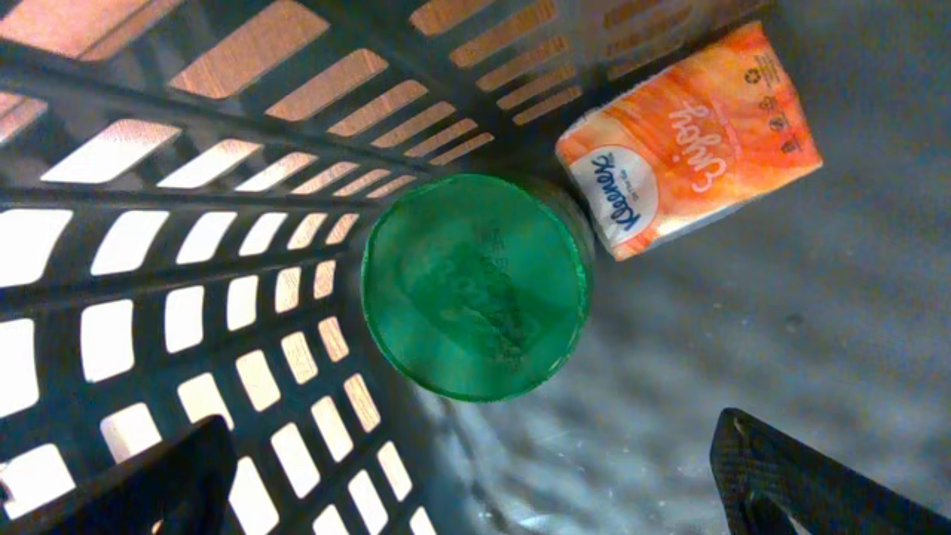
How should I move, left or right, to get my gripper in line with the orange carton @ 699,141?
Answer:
right
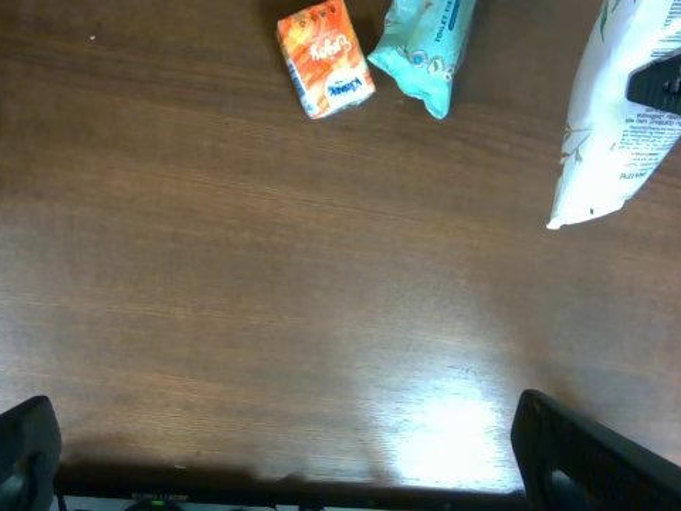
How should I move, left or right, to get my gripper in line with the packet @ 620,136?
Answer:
right
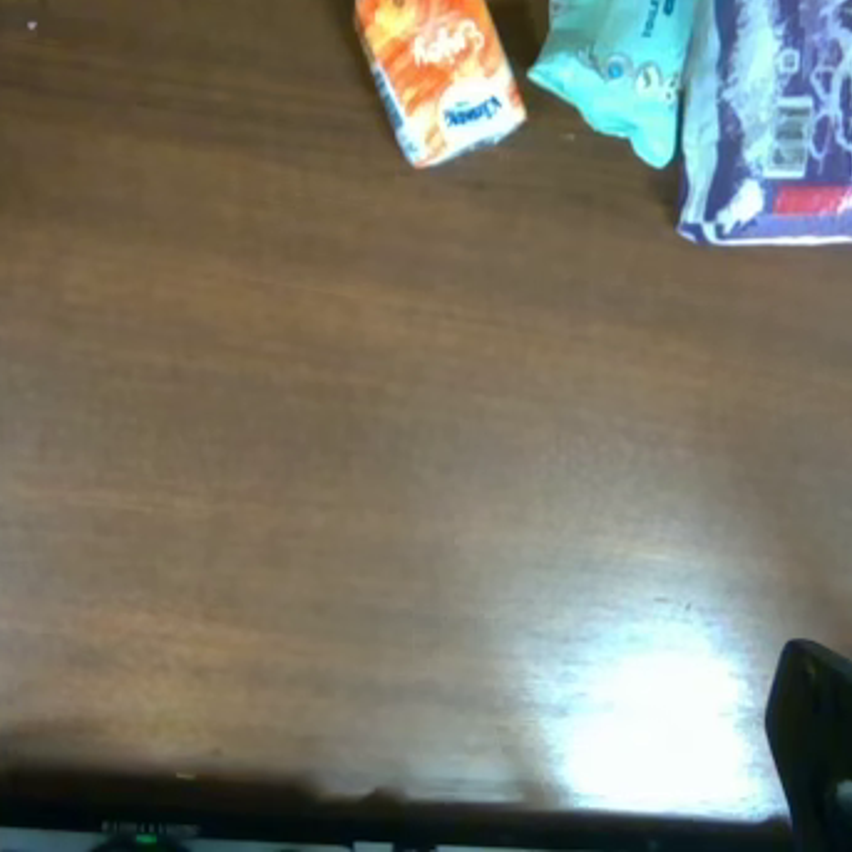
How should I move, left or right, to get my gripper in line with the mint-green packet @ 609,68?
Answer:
right
